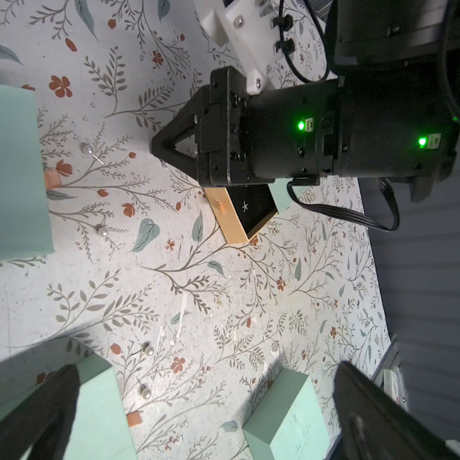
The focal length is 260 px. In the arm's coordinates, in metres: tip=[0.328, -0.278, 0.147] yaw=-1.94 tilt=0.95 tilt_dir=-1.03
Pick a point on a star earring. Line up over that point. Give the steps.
Star earring: pixel (244, 206)
Where the gripper would land: (91, 335)
Gap right in the image ≈ 0.135 m
Gap up in the image ≈ 0.112 m
Image right, in the arm's axes = (cos(yaw), sin(yaw)) = (cos(-1.94), sin(-1.94)) = (-0.361, -0.933)
Image up, in the arm's axes = (-sin(yaw), cos(yaw)) = (0.933, -0.361)
Move = gap right × image right + gap up × image up = 0.135 × (-0.361, -0.933) + 0.112 × (0.933, -0.361) = (0.056, -0.166) m
Goal = tip + move = (0.328, -0.278) + (0.056, -0.166) = (0.384, -0.444) m
Distance to move = √(0.056² + (-0.166)²) = 0.175 m
Lined up before the move (within 0.02 m)? 0.175 ≥ 0.02, so no
